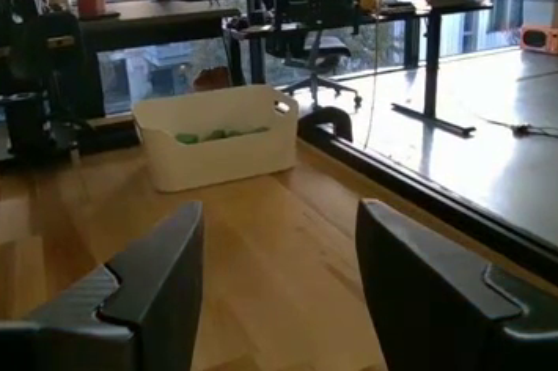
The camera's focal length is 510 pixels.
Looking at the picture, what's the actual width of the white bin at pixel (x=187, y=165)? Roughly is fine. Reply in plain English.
Approximately 18 centimeters.

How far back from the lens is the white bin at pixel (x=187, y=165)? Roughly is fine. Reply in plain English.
I'd say 59 centimeters.

